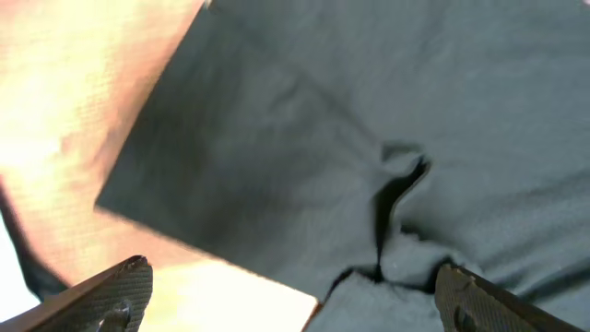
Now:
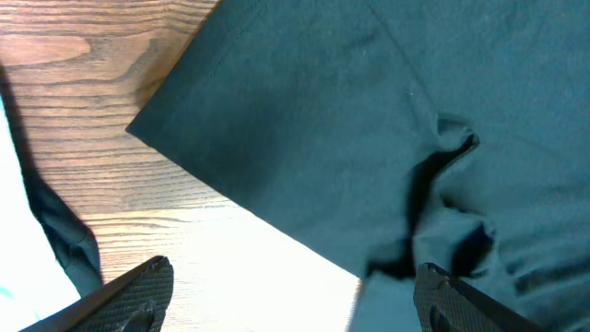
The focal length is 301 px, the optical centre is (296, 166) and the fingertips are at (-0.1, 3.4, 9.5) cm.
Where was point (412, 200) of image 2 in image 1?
[380, 227]
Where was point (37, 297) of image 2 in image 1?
out of view
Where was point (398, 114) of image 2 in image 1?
[340, 151]
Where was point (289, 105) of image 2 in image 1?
[234, 161]
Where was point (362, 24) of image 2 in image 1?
[282, 81]
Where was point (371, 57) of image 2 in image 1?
[299, 107]
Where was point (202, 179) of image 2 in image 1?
[169, 235]
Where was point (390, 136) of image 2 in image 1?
[339, 172]
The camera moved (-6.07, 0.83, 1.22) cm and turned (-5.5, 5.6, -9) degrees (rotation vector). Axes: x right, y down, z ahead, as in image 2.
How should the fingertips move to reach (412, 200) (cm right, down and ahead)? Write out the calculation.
In image 1: (380, 227)
Lens distortion: small
Corrected for the turn = (380, 227) rotated by (5.5, -5.6, 9) degrees = (340, 206)
Shift in x = 340 - 412 = -72 px
Pixels from centre = 340 - 296 = 44 px
Depth = (focal length * move right - pixels from centre * move ahead) / shift = (301 * (-6.07) - 44 * 1.22) / (-72) = (-1827.07 - 53.68) / (-72) = -1880.75 / (-72) = 26.1 cm
Right of the camera = (x - centre x) * depth / focal length = (412 - 296) * 26.1 / 301 = 10.1 cm
Down from the camera = (y - centre y) * depth / focal length = (200 - 166) * 26.1 / 301 = 2.9 cm
From the fingertips = (right, down, depth) - fingertips = (10.1, 2.9, 26.1) - (-0.1, 3.4, 9.5) = (10.2, -0.5, 16.6) cm
Between the fingers? no
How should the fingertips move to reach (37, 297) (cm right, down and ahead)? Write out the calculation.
In image 1: out of view, so can't triangulate
Depth ≈ 22.3 cm
Right of the camera ≈ -19.5 cm
Down from the camera ≈ 9.8 cm
From the fingertips = (right, down, depth) - fingertips = (-19.5, 9.8, 22.3) - (-0.1, 3.4, 9.5) = (-19.4, 6.4, 12.8) cm
Between the fingers? no
